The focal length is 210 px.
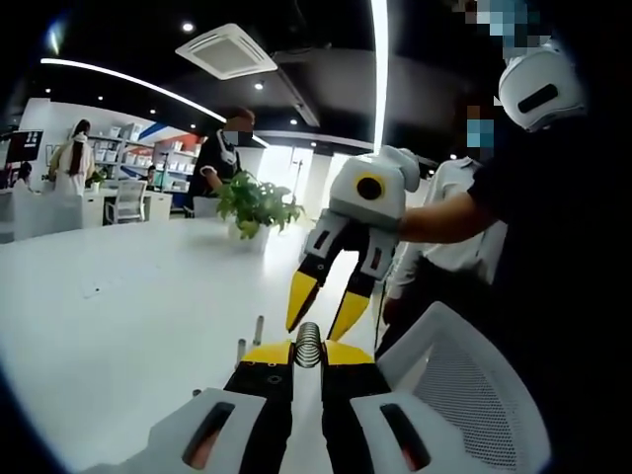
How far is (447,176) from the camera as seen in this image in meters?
0.583

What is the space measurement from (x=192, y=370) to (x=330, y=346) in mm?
256

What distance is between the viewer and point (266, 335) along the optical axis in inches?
14.32

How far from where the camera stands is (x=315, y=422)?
0.635ft

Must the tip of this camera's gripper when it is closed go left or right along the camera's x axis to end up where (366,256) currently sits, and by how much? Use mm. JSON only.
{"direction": "right", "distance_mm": 49}

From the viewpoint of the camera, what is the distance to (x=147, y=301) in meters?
0.330

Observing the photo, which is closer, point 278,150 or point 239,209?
point 239,209

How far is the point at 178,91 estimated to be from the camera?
109.00 inches

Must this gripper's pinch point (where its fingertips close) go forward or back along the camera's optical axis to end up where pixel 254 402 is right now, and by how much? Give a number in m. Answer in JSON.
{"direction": "back", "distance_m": 0.063}

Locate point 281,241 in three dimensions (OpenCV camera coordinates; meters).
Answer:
(-0.161, -0.012, 1.209)

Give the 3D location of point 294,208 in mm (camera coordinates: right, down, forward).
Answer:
(-67, -156, 927)

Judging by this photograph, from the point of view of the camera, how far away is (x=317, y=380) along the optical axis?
0.274 m

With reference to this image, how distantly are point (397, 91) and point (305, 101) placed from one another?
5.696 feet

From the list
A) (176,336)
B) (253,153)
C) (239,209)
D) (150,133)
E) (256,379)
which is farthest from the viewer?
(253,153)

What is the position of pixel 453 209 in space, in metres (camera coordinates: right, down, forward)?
(0.243, -0.056, 0.285)

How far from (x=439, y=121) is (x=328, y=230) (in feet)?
13.088

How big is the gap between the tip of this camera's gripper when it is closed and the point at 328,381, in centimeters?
4.6

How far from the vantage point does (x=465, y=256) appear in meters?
0.428

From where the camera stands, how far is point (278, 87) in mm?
2933

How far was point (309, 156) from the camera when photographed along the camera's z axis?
207.08 inches

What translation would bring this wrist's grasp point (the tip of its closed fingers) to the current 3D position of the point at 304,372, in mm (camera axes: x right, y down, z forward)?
(-11, 149, 172)

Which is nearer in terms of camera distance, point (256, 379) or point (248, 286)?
point (256, 379)

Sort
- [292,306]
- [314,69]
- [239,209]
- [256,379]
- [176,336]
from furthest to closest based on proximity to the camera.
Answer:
[314,69], [239,209], [176,336], [292,306], [256,379]

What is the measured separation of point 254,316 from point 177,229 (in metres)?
0.814

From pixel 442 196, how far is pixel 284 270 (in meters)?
0.629

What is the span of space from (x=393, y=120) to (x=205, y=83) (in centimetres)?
367.0
